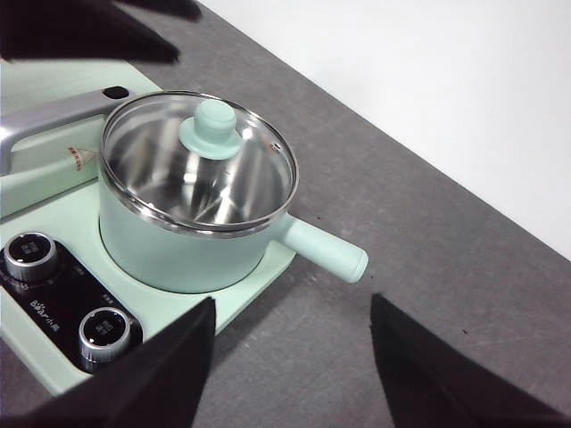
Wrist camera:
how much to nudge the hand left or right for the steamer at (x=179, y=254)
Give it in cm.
left by 8.4cm

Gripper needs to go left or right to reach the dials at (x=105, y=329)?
left

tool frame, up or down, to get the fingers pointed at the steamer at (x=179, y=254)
down

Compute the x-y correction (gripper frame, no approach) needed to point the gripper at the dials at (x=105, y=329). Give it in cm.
left by 13.0cm / down by 10.5cm

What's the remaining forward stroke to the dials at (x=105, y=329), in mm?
128mm

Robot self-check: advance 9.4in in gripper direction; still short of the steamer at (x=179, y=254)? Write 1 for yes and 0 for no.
0

